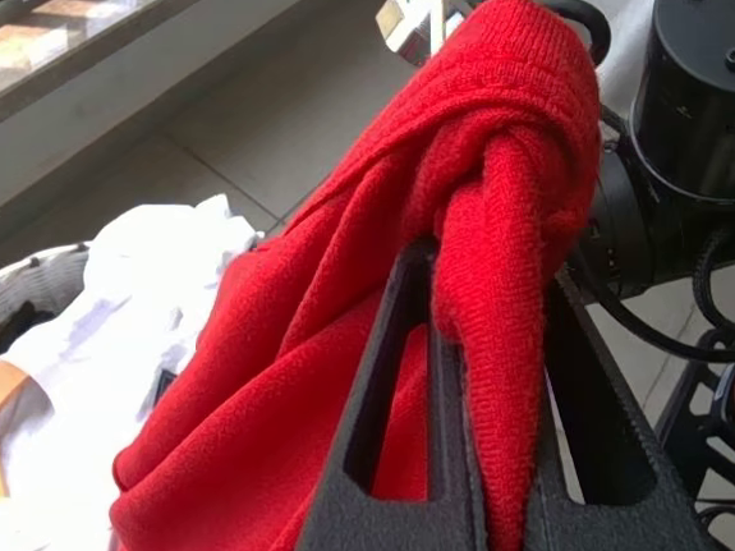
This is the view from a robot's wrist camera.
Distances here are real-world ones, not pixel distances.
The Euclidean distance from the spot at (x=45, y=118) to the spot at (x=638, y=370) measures 0.91 meters.
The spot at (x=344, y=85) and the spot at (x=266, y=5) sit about 0.19 meters from each other.
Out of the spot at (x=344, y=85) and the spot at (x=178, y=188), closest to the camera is the spot at (x=178, y=188).
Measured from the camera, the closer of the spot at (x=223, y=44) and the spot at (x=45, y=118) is the spot at (x=45, y=118).
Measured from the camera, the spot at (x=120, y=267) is 0.75 meters away.
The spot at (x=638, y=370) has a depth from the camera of 1.27 meters.
